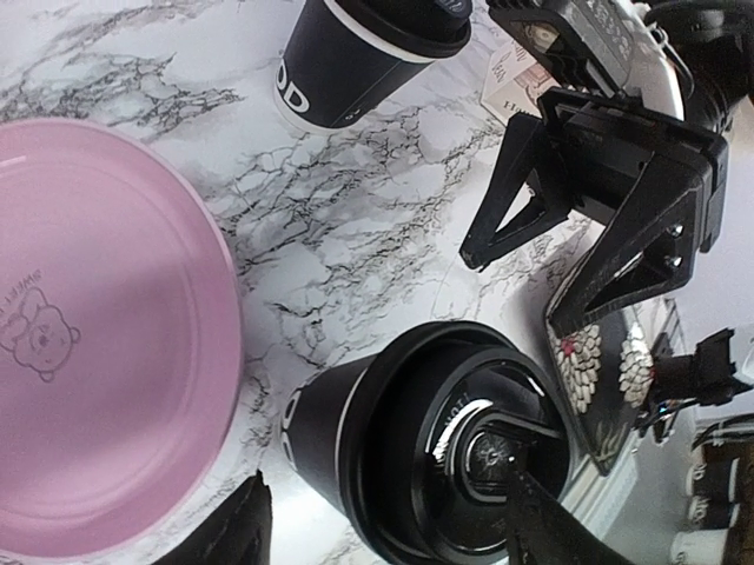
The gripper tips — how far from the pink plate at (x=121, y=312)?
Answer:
About 14.8 cm straight-line.
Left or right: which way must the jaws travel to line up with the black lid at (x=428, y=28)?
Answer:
Looks like right.
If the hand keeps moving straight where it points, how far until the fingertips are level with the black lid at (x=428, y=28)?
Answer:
I'd say 12.6 cm.
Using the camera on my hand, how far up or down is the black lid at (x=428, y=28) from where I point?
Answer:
A correction of 13.1 cm up.
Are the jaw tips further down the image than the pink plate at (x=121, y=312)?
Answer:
Yes.
